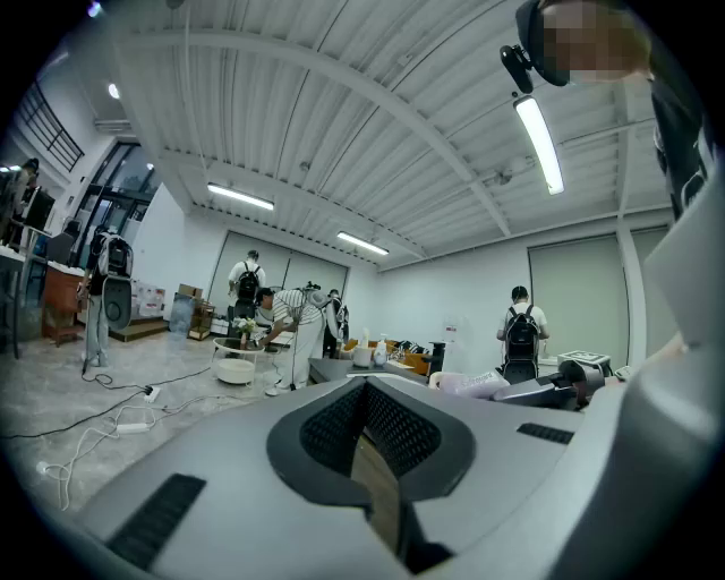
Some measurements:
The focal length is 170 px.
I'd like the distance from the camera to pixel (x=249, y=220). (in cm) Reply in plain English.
Along the camera's viewing axis, pixel (x=249, y=220) is 358.0 centimetres out.

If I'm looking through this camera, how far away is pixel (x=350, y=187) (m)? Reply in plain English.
Pixel (x=350, y=187) has a depth from the camera of 2.385 metres.

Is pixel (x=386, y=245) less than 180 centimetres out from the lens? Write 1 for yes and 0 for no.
0

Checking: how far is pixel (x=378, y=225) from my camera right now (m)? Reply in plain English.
From the viewpoint of this photo, pixel (x=378, y=225) is 3.228 metres away.

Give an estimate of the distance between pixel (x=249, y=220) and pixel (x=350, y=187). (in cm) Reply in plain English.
Going straight from pixel (x=249, y=220) to pixel (x=350, y=187) covers 283.4 centimetres.

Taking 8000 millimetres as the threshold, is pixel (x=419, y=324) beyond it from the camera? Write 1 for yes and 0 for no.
0

